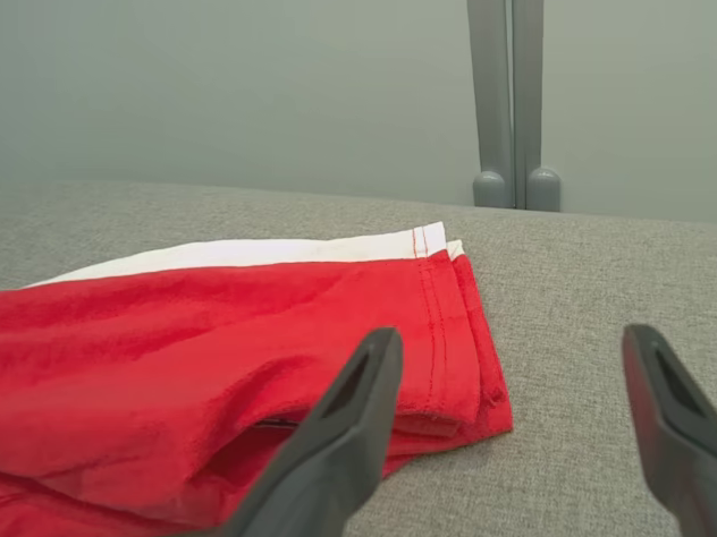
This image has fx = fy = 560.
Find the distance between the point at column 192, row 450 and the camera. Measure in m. Around 0.173 m.
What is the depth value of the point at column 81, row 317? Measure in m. 0.257 m.
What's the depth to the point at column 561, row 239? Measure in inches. It's roughly 11.6 in from the lens.
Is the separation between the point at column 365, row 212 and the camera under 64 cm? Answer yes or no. yes
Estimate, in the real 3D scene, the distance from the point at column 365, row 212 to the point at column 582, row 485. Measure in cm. 22.1 cm
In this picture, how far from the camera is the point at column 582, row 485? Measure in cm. 17.2 cm.
